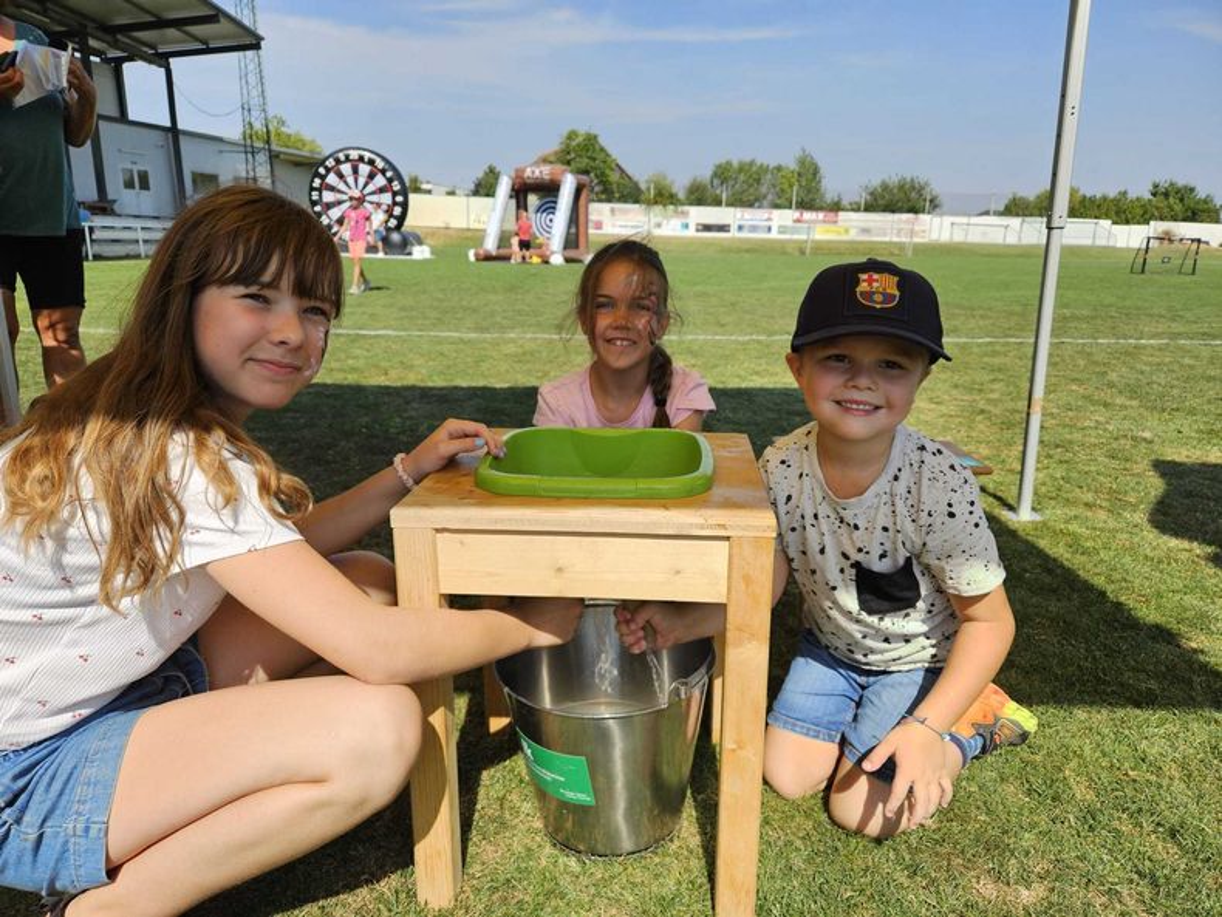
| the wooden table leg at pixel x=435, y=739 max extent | 0.46 m |
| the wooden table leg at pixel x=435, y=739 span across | 0.04 m |
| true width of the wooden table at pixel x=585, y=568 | 0.48 m |
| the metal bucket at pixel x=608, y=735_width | 0.32 m |
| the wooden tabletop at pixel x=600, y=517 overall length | 0.42 m |
